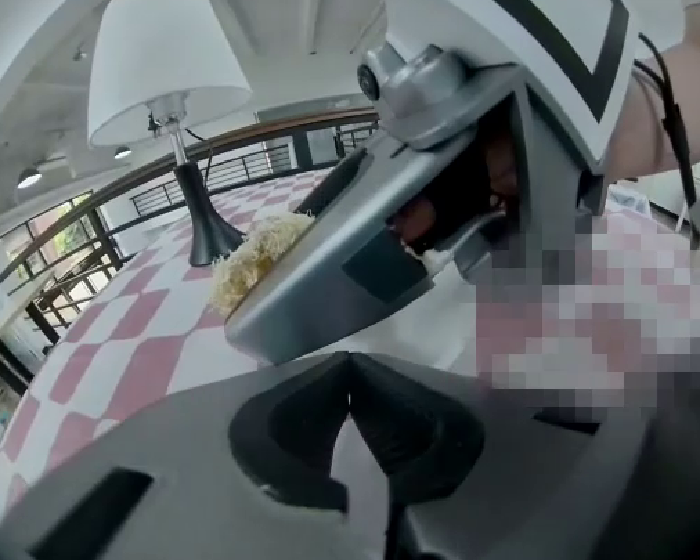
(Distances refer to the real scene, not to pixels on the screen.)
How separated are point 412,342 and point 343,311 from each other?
8.2 cm

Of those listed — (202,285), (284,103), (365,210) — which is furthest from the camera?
(284,103)

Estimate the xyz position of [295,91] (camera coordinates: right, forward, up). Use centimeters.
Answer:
(-156.6, 441.4, 531.5)

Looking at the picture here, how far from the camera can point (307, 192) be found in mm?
473

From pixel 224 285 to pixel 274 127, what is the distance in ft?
2.974

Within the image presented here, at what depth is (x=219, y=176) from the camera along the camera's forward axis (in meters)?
5.123

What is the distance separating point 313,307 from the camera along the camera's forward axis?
7.5 centimetres

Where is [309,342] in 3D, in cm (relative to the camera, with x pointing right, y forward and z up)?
(-1.7, 8.5, -2.6)

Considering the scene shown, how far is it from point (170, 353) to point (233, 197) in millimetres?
622

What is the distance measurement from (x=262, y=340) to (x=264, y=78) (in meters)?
6.899

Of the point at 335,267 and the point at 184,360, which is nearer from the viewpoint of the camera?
the point at 335,267

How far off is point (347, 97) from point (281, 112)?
212.1 centimetres

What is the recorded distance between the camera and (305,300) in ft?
0.238

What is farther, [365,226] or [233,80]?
[233,80]

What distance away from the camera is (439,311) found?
15.3 cm

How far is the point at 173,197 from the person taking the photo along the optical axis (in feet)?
16.175

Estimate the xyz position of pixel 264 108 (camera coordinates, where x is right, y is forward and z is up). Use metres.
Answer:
(-2.501, 4.586, 4.930)

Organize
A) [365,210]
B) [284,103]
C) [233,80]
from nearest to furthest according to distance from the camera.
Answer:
1. [365,210]
2. [233,80]
3. [284,103]

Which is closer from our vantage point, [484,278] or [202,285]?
[484,278]

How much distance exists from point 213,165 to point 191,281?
6.804m

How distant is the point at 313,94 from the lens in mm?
4635

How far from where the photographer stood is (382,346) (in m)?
0.139

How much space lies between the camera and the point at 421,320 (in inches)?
5.91
